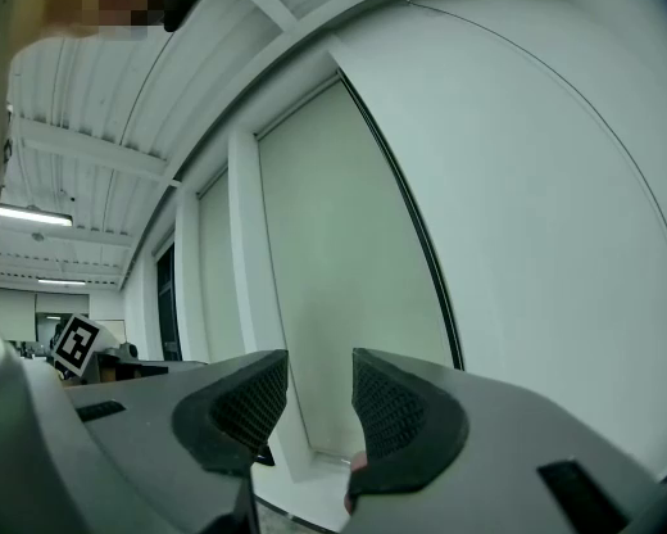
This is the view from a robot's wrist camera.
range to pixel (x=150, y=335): 2.18 metres
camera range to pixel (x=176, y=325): 2.06 metres
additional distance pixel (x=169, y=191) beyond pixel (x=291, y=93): 0.71 metres
